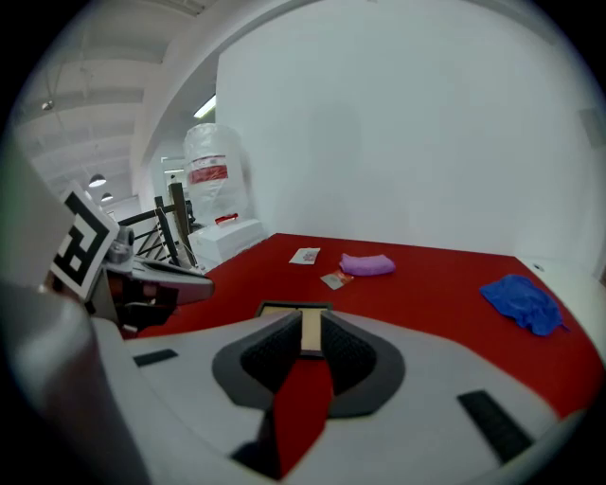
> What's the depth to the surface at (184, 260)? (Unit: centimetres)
215.2cm.
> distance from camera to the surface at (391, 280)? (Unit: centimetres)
33.1cm.
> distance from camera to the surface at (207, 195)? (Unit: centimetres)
51.6cm.
